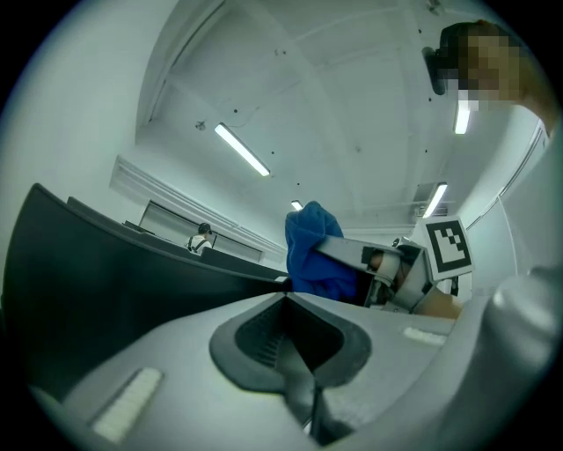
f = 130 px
Prompt: If I'm looking through this camera, how far away is the cloth at x=310, y=247?
A) 0.12 metres B) 0.17 metres
Response: B) 0.17 metres

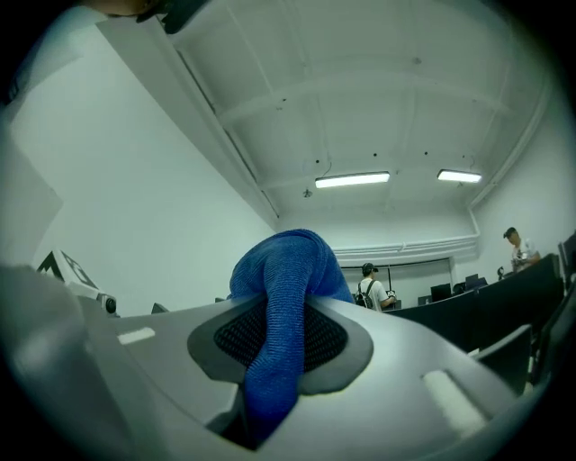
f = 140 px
Prompt: If I'm looking through this camera, how far away is point x=265, y=194?
A) 1.17 metres B) 3.25 metres C) 5.44 metres D) 1.95 metres
Response: B) 3.25 metres

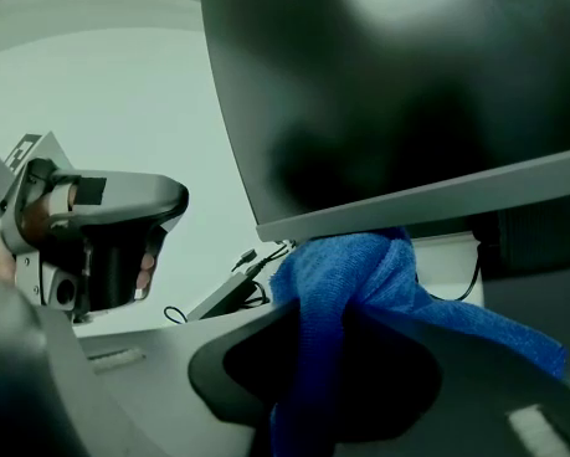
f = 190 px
Prompt: If I'm looking through this camera, how far away is point x=250, y=139?
A) 0.14 metres B) 0.26 metres
Response: A) 0.14 metres

